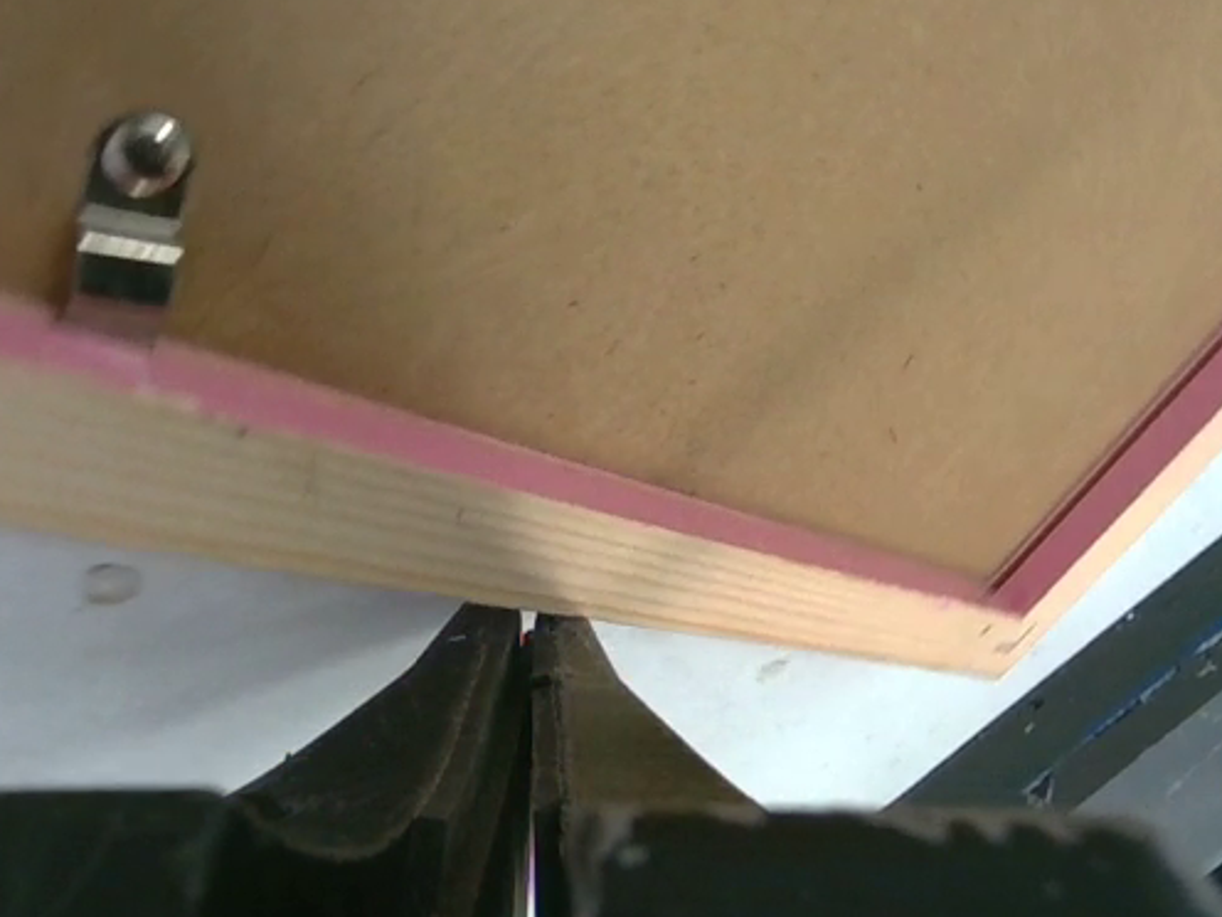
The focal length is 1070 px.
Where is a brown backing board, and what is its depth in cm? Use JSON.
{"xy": [767, 191], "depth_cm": 12.7}
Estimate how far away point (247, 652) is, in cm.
13.7
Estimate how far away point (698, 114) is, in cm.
11.5
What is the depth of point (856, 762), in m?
0.267
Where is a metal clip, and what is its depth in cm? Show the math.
Location: (126, 250)
Opposite edges: (114, 333), (148, 112)
Size in pixels = sqrt((148 - 114)^2 + (333 - 112)^2) = 224 px
Physical size: about 2.0 cm
Depth = focal length * physical size / size in pixels = 1070 * 2.0 / 224 = 9.6 cm
